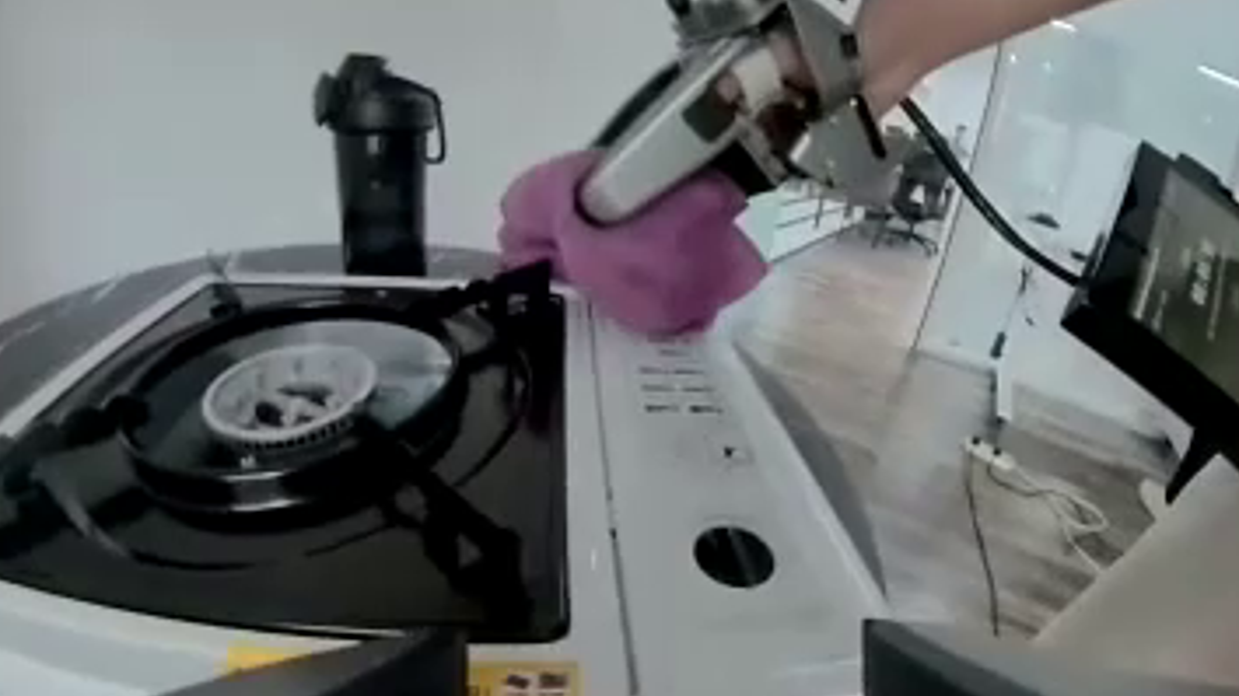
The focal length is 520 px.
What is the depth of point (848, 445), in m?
1.806
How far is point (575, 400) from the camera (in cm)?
19.8
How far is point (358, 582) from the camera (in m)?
0.114
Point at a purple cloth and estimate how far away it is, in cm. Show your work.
Pixel: (670, 264)
Edge pixels: (506, 223), (764, 268)
Apparent span = √((764 − 506)² + (268 − 223)²) = 262 px
Actual span ≈ 13.1 cm
Distance = focal length × actual span / apparent span = 520 × 13.1 / 262 = 26.0 cm
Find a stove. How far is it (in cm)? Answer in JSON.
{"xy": [586, 575], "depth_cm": 12.9}
